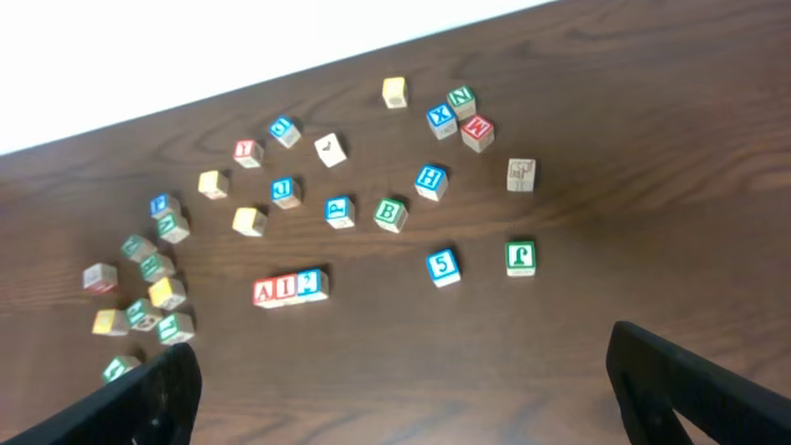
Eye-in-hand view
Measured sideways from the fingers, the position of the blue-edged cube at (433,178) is 4.8 centimetres right.
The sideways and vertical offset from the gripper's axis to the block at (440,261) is 5.3 centimetres right and 15.9 centimetres down.
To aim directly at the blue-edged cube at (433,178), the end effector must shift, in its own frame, down.
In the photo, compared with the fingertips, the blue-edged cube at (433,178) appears higher.
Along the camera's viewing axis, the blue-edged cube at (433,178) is 49.6 centimetres out.
